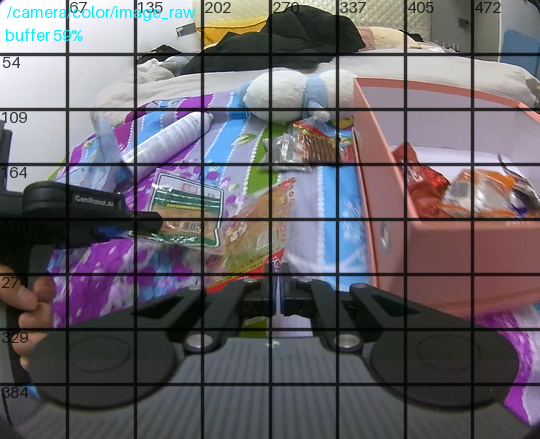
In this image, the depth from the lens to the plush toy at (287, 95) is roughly 16.2 inches.
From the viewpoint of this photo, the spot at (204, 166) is 16.1 inches away.
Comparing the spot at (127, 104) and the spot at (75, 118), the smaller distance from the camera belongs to the spot at (127, 104).
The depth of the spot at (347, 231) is 10.4 inches.
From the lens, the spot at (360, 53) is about 29.6 inches away.
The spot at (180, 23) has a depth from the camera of 60.4 inches.
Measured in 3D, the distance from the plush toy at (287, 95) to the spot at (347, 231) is 10.9 inches.
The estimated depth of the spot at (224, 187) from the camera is 14.3 inches.
